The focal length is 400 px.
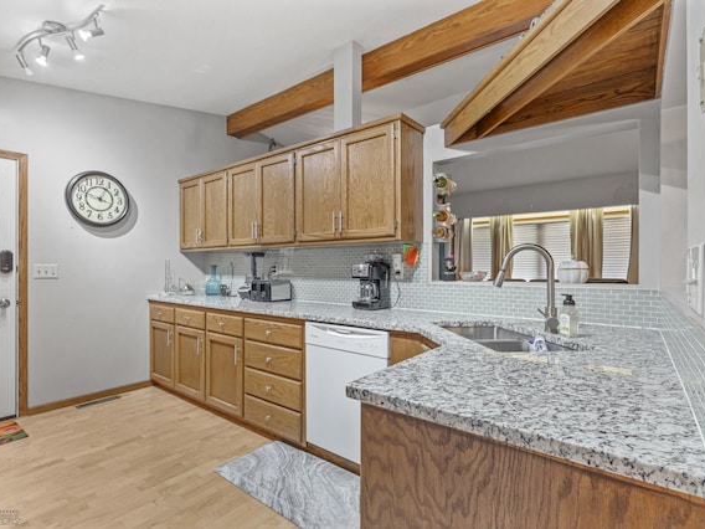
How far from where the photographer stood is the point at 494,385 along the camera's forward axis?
1003 millimetres

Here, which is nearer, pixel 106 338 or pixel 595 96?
pixel 595 96

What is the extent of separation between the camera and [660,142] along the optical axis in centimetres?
176

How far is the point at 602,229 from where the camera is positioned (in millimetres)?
3935

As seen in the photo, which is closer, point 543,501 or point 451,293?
point 543,501

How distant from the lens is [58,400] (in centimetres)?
324

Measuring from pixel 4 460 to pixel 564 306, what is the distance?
3283 millimetres

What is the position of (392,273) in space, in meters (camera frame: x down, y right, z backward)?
(0.07, 0.29, -2.87)

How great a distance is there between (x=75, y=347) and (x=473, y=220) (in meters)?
4.08

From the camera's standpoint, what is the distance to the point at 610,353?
1.42 m

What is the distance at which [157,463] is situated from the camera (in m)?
2.34

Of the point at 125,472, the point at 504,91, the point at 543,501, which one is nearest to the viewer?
the point at 543,501

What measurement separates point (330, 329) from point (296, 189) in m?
1.24

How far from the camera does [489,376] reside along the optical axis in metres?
1.08

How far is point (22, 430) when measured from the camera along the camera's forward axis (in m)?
2.81

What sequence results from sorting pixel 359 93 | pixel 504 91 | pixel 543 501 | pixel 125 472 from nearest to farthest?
pixel 543 501 < pixel 504 91 < pixel 125 472 < pixel 359 93

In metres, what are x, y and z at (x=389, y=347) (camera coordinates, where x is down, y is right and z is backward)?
(0.45, 0.20, -2.15)

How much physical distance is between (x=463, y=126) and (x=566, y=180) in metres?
2.29

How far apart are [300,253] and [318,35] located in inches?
66.9

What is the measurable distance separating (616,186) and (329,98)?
2.44m

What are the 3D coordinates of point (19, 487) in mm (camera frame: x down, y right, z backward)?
(1199, -1794, -2091)

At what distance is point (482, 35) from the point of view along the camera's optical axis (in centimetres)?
231
